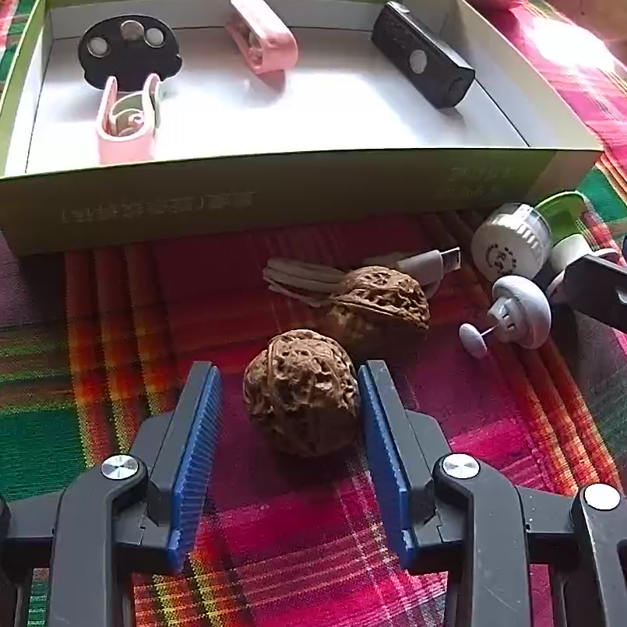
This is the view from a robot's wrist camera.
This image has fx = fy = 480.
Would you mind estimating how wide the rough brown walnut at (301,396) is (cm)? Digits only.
2.7
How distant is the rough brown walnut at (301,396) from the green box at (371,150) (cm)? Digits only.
7.8
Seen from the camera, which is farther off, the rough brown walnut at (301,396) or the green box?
green box
